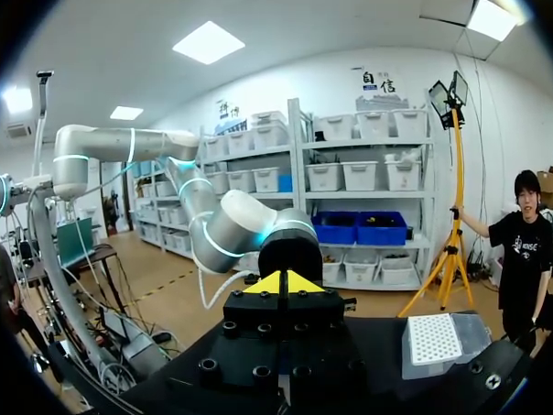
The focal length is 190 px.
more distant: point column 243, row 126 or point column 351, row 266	point column 243, row 126
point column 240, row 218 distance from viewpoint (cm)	32
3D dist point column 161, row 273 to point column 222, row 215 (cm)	250
